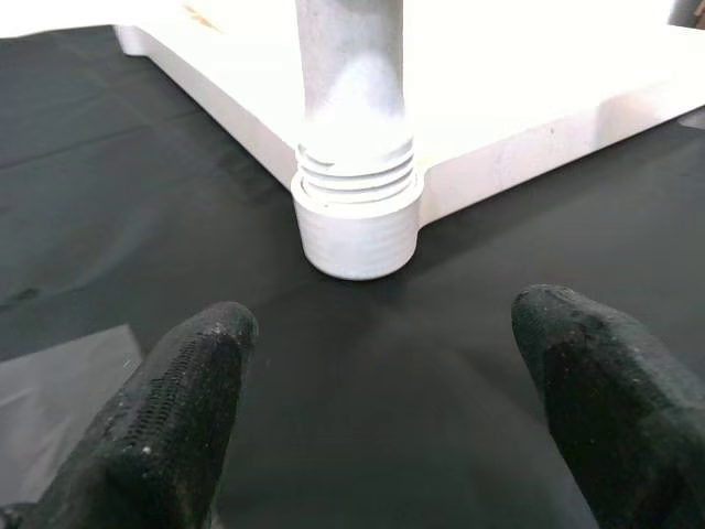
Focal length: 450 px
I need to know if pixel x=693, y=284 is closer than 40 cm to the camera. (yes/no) Yes.
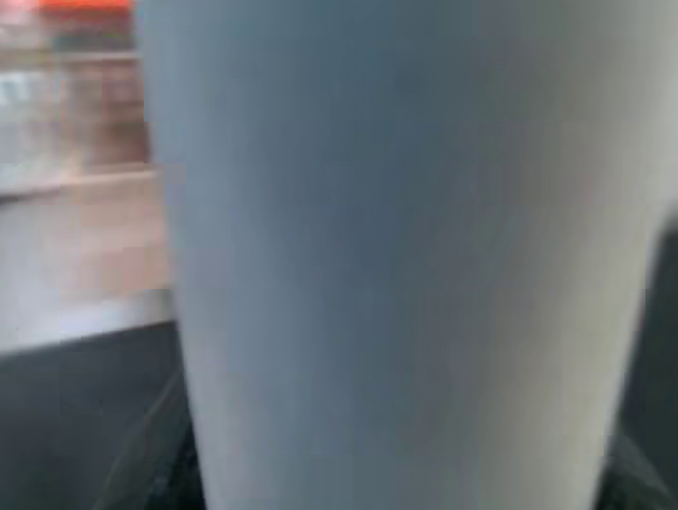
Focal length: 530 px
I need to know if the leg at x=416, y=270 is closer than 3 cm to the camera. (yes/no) No.
